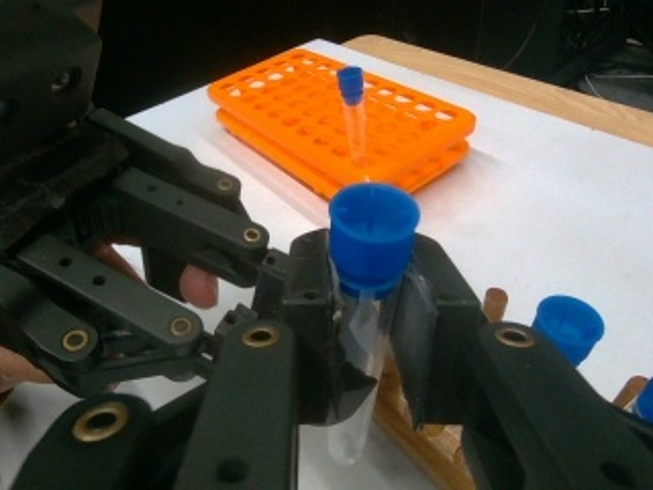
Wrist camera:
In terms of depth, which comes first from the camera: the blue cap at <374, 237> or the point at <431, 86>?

the blue cap at <374, 237>

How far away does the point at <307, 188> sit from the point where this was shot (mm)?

382 mm

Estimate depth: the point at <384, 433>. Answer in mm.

224 mm

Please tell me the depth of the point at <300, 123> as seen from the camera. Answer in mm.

370 mm

